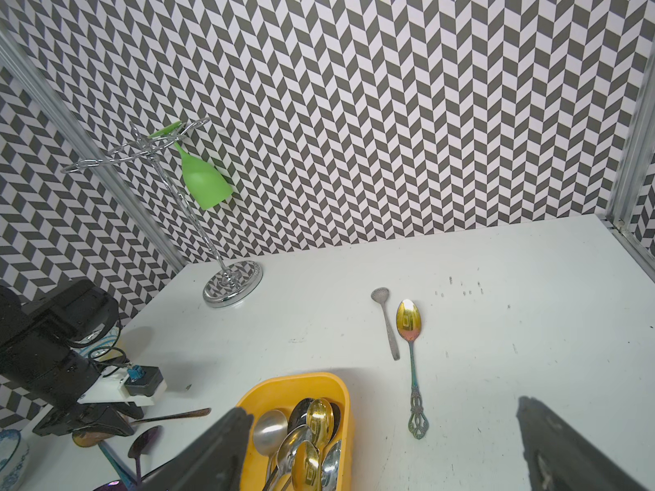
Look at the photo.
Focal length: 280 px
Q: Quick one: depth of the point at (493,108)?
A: Along the camera's viewing axis, the point at (493,108) is 19.0 in out.
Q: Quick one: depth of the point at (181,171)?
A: Along the camera's viewing axis, the point at (181,171) is 29.6 in out.
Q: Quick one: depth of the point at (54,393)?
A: Along the camera's viewing axis, the point at (54,393) is 14.7 in out.
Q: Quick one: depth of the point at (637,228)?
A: Along the camera's viewing axis, the point at (637,228) is 18.2 in out.
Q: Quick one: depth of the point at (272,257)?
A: Along the camera's viewing axis, the point at (272,257) is 30.2 in out.
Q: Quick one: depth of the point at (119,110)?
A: Along the camera's viewing axis, the point at (119,110) is 27.6 in out.
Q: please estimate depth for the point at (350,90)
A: The point at (350,90) sits 21.2 in from the camera.
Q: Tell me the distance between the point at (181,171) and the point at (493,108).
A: The real-world distance between the point at (181,171) and the point at (493,108) is approximately 28.4 in.
